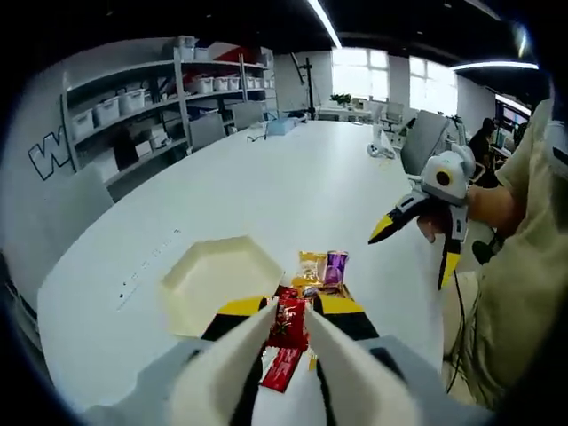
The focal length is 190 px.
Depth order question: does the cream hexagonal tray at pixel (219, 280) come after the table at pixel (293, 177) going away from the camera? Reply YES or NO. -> NO
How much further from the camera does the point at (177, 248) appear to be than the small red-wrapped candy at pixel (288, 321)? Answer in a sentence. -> Relative to the camera, the point at (177, 248) is deeper than the small red-wrapped candy at pixel (288, 321) by 0.253 meters.
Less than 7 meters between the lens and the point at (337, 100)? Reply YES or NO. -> YES
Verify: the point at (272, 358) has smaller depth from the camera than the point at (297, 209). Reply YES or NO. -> YES
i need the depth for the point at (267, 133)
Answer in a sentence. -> The point at (267, 133) appears at a camera distance of 1.160 meters.
